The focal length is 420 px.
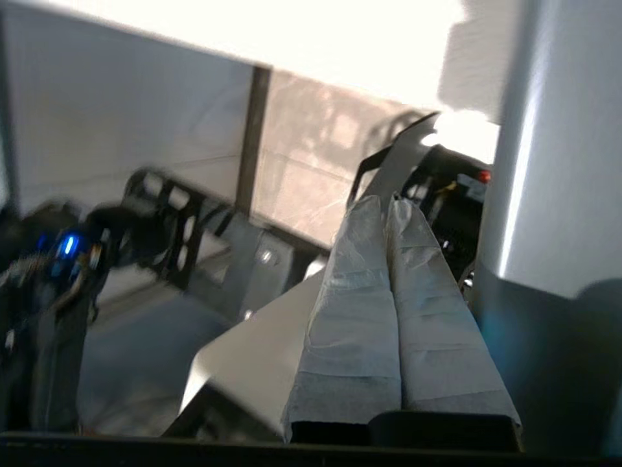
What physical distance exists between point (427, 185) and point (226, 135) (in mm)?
602

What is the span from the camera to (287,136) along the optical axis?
1282 mm

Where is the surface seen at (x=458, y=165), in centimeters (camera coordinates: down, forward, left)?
(-15.2, 90.1, -32.7)

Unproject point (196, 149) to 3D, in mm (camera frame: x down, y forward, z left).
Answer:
(-227, 1147, 305)

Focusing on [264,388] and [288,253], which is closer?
[264,388]

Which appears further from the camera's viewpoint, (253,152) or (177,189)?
(253,152)

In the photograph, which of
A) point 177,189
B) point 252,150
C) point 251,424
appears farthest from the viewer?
point 252,150

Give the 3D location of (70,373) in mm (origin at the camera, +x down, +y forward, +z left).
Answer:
(175, 538, 299)

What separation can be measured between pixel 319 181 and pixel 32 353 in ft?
2.991

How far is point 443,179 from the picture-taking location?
92.8 centimetres

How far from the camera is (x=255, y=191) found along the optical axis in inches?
55.65

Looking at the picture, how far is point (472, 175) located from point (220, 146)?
0.703 m

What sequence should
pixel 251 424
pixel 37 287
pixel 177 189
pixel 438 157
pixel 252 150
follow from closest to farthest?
pixel 251 424
pixel 37 287
pixel 177 189
pixel 438 157
pixel 252 150

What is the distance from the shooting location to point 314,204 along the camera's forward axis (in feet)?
4.317

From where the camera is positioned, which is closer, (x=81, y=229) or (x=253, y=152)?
(x=81, y=229)

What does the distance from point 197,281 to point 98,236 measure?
0.502 feet

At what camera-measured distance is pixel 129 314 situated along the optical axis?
114.5cm

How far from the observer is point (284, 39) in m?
0.387

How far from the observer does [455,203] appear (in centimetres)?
93.1

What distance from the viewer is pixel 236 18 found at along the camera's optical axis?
0.409 meters

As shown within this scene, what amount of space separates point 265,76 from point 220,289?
836 millimetres

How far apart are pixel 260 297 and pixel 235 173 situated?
0.839 m

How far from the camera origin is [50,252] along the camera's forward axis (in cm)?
44.6
